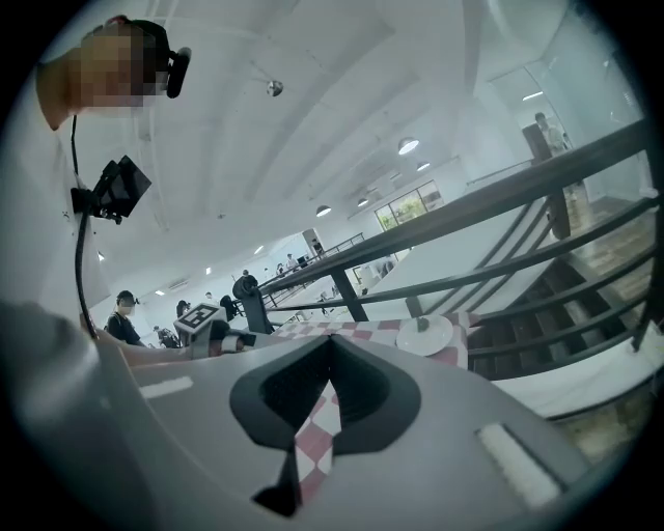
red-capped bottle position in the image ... not in frame
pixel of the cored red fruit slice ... no cored red fruit slice in this image
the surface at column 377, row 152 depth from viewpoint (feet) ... 15
